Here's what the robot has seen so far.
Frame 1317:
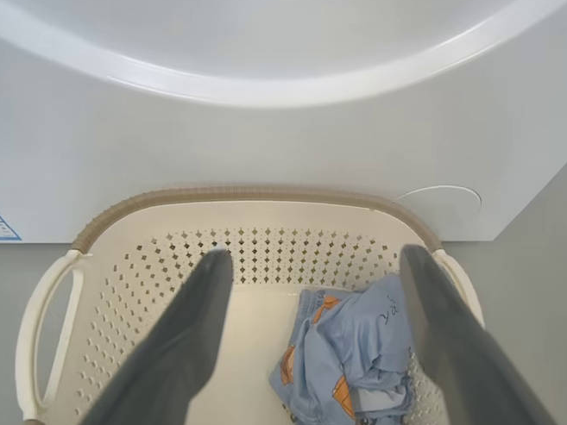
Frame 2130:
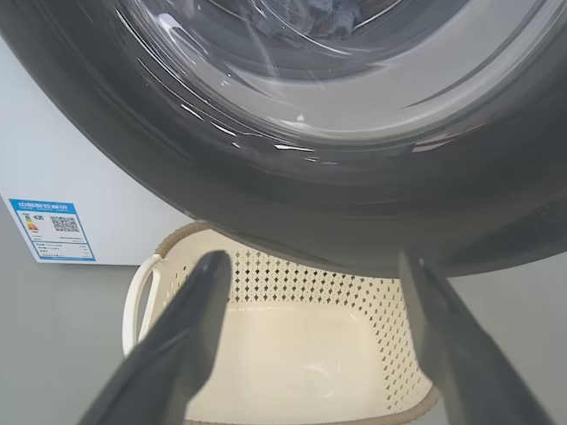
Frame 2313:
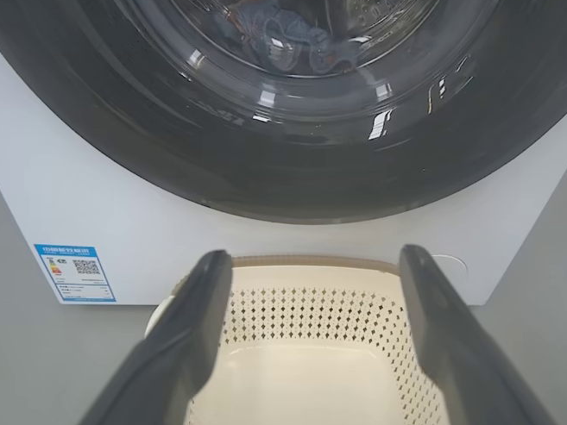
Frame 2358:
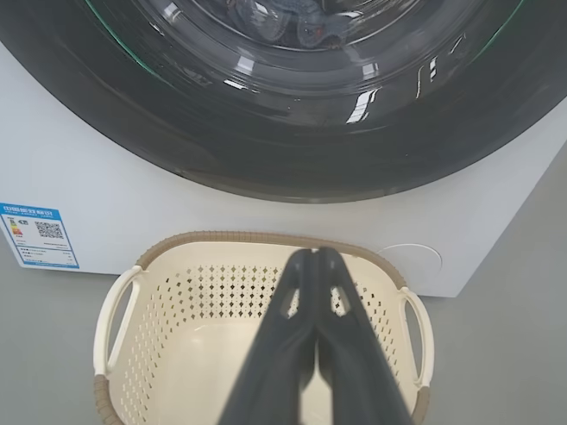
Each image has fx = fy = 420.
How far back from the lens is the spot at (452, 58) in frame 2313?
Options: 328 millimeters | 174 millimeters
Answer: 328 millimeters
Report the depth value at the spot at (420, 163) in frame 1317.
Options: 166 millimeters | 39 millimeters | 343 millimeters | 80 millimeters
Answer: 343 millimeters
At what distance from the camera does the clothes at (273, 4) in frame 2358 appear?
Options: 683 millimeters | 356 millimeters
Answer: 356 millimeters
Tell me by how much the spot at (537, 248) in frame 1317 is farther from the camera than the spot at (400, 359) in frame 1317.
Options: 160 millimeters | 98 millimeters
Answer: 160 millimeters
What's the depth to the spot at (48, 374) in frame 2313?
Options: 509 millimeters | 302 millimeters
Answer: 509 millimeters
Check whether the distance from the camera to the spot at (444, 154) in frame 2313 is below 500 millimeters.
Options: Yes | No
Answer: Yes
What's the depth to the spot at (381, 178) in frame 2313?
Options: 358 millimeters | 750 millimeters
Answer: 358 millimeters
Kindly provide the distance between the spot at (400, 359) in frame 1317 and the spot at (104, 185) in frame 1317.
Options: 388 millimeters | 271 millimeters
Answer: 271 millimeters
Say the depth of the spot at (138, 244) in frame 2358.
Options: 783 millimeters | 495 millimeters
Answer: 495 millimeters
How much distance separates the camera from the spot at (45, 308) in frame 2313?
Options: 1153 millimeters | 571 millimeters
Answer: 571 millimeters
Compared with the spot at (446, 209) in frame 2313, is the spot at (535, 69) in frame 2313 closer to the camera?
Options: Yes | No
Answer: Yes
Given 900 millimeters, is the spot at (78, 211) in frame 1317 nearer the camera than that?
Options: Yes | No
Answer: Yes
